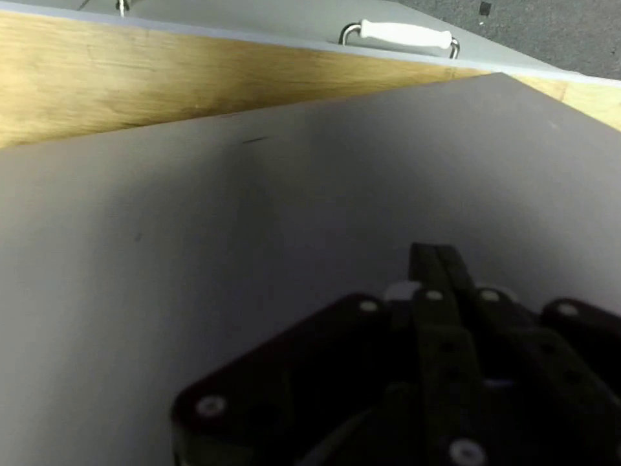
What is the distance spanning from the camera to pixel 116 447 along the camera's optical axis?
13.1cm

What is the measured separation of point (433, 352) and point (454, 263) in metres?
0.063

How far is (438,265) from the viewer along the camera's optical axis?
0.493 feet

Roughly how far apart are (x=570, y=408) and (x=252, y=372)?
0.059m

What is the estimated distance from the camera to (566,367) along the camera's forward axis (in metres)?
0.088

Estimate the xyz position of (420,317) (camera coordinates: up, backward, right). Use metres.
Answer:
(-0.021, -0.116, 0.027)

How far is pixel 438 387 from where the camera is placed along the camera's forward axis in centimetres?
8.3

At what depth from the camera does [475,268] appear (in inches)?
6.96

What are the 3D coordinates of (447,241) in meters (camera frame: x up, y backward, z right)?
(-0.004, -0.190, 0.056)

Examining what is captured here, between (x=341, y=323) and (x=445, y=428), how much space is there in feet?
0.149

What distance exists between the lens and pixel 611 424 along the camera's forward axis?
70mm

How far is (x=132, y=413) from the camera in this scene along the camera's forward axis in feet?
0.455

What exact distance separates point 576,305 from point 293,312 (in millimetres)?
89

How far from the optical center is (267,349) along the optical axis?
0.347 ft

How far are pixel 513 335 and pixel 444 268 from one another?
5.0 centimetres

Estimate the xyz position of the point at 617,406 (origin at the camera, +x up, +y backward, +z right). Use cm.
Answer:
(-2.8, -7.4, 5.0)

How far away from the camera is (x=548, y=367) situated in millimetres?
88
